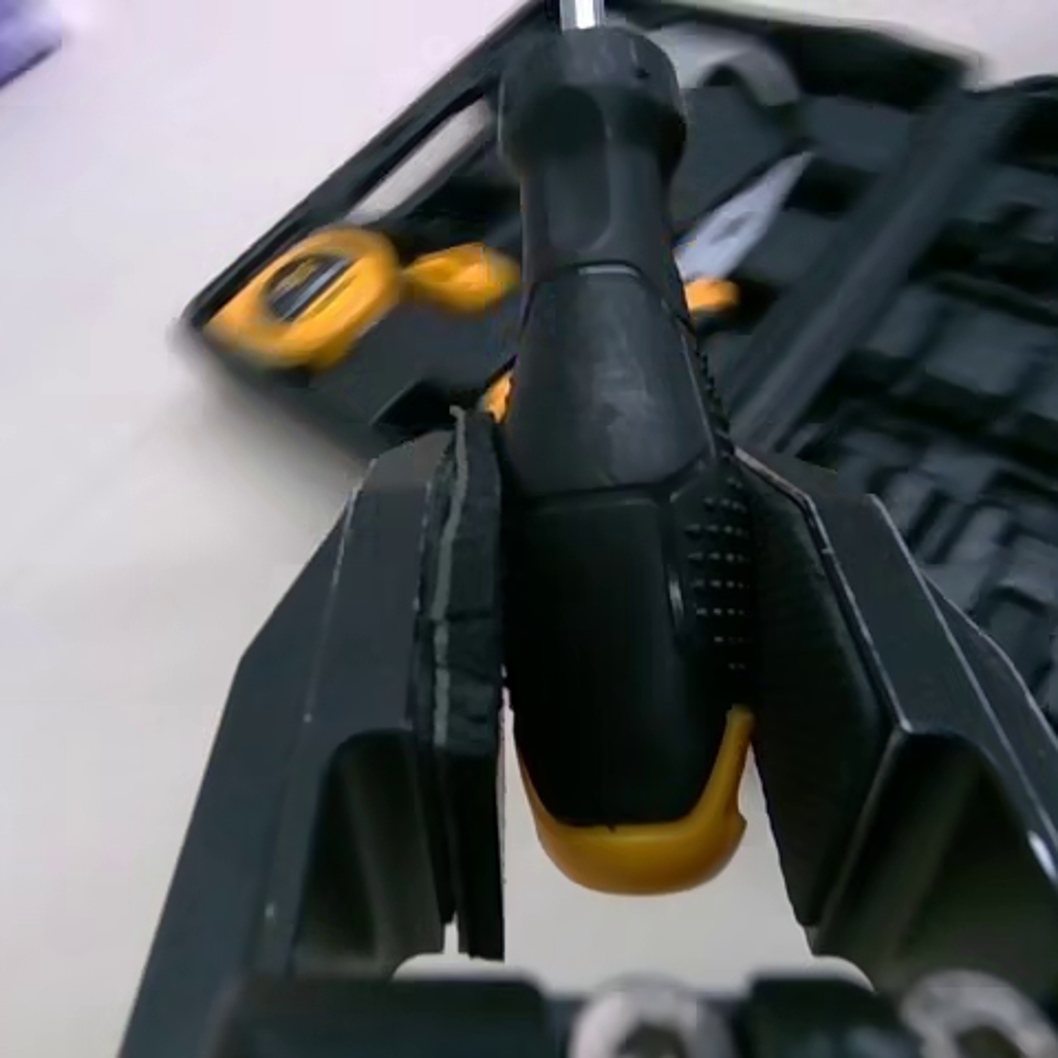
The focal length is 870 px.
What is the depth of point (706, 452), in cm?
8.2
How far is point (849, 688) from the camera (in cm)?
6.0
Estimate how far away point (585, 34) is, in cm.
9.9
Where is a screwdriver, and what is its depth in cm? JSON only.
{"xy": [627, 523], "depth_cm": 7.7}
